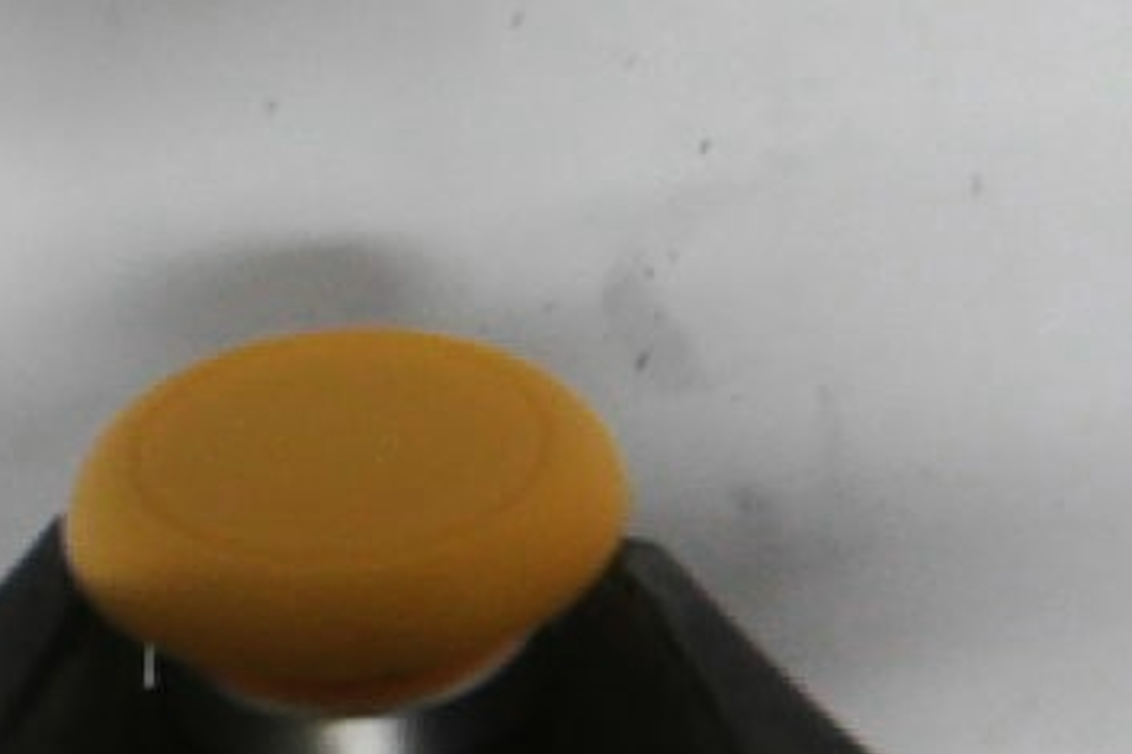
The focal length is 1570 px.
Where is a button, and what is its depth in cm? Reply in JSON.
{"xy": [341, 521], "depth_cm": 10.3}
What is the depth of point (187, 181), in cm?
15.4
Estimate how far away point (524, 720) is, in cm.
10.9
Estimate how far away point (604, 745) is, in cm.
10.4
